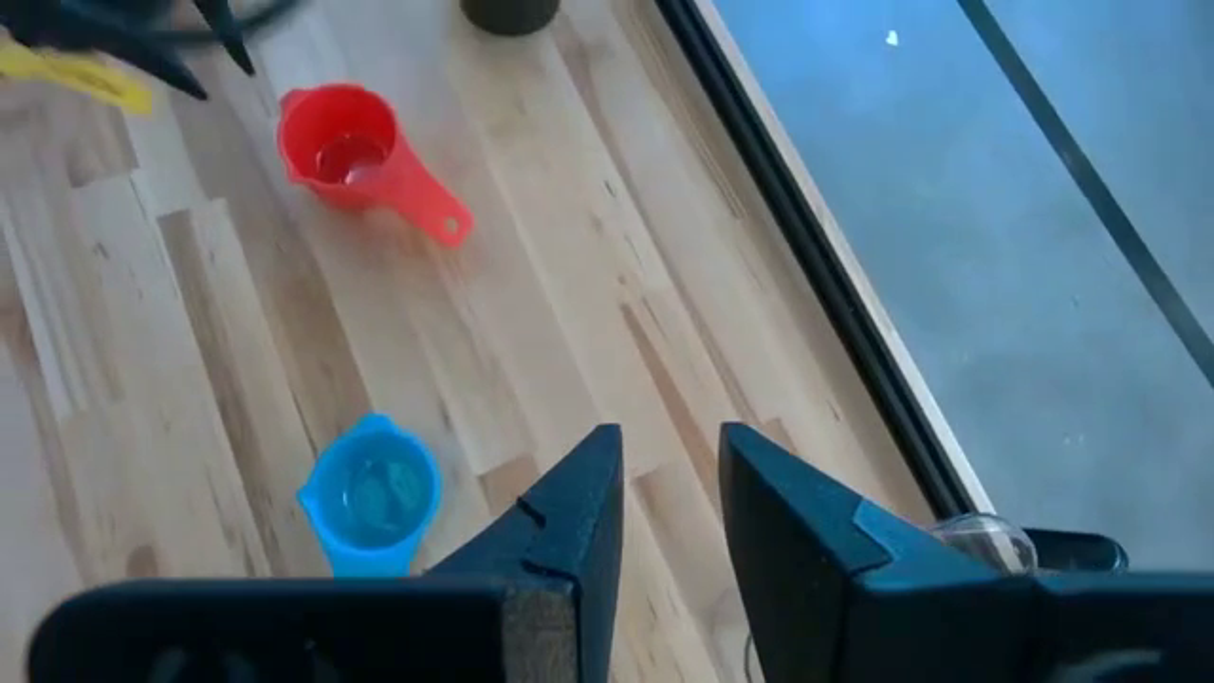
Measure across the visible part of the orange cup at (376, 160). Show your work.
Physical size ≈ 13.0 cm
Edges: (283, 114), (461, 203)
Size in pixels = √((461 - 283)² + (203 - 114)²) = 199 px
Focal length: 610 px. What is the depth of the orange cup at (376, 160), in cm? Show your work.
Distance from the camera = focal length × physical size / size in pixels = 610 × 13.0 / 199 = 39.8 cm
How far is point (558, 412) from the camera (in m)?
0.417
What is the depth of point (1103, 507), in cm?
135.2
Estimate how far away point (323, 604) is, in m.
0.034
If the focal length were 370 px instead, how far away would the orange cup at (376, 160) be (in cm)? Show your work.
Distance from the camera = focal length × physical size / size in pixels = 370 × 13.0 / 199 = 24.2 cm
